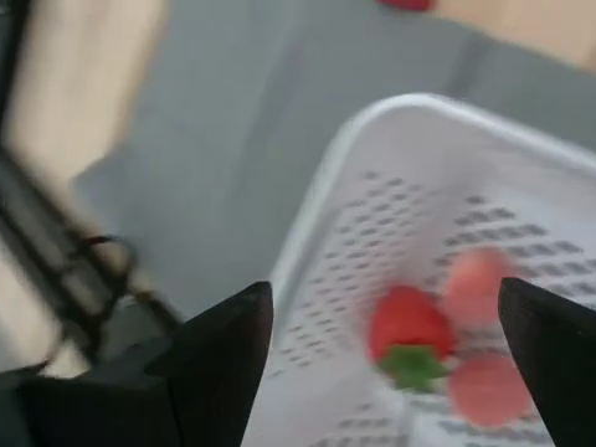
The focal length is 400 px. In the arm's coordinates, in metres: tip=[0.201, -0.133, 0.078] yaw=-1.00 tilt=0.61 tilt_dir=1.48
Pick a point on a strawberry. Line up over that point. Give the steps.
Strawberry: pixel (409, 329)
Spot straight below the gripper: (456, 271)
Offset right in the picture ≈ -0.016 m
Offset up in the picture ≈ -0.024 m
Picture right, in the arm's axes = (cos(yaw), sin(yaw)) = (cos(-1.00), sin(-1.00)) = (0.540, -0.841)
Picture up, in the arm's axes = (-sin(yaw), cos(yaw)) = (0.841, 0.540)
Move = offset right * picture right + offset up * picture up = -0.016 * (0.540, -0.841) + (-0.024) * (0.841, 0.540) = (-0.029, 0.000) m
New position = tip + move = (0.201, -0.133) + (-0.029, 0.000) = (0.172, -0.133) m
Length of the move = sqrt((-0.029)^2 + 0.000^2) = 0.029 m
Lined up to begin with (within 0.02 m)? 0.029 >= 0.02, so no
